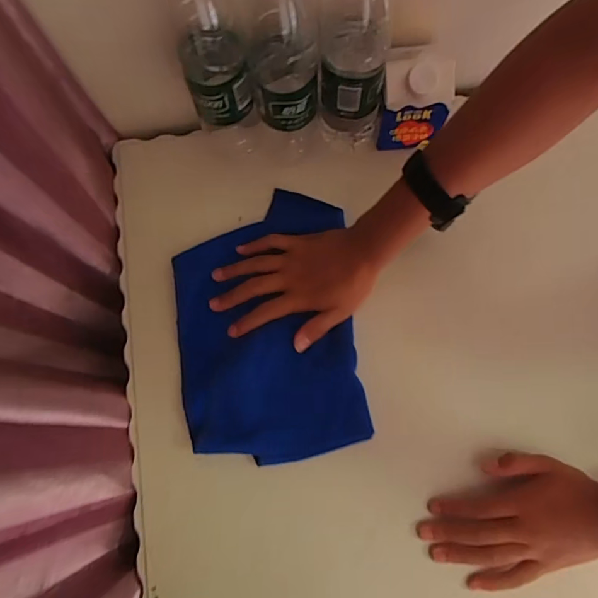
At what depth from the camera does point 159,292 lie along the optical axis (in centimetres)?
48.5

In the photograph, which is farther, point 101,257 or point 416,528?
point 101,257

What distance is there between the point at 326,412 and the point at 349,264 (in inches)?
5.75

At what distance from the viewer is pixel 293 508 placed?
0.469 meters

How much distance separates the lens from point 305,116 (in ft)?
1.451

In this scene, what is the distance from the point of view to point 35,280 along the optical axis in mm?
441

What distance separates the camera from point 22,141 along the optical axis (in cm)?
33.8

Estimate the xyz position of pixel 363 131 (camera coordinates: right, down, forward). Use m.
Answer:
(0.076, -0.187, 0.497)

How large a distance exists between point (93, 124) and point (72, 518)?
15.96 inches

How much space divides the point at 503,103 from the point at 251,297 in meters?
0.280

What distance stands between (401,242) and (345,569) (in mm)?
338

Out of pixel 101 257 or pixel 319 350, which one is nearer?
pixel 319 350

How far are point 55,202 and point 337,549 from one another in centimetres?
43.3

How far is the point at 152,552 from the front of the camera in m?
0.408

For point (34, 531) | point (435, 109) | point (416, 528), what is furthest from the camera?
point (435, 109)

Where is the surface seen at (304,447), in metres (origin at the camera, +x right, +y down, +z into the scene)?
(0.007, 0.145, 0.413)

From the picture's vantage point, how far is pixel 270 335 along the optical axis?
1.460ft

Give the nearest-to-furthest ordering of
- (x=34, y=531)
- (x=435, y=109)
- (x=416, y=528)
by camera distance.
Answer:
(x=34, y=531) → (x=416, y=528) → (x=435, y=109)

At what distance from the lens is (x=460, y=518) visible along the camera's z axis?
0.376 meters

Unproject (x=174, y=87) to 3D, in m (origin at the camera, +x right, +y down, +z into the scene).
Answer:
(-0.133, -0.228, 0.500)

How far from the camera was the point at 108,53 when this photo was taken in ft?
1.503

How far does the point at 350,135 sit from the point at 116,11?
250 millimetres

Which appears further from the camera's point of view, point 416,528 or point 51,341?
point 51,341
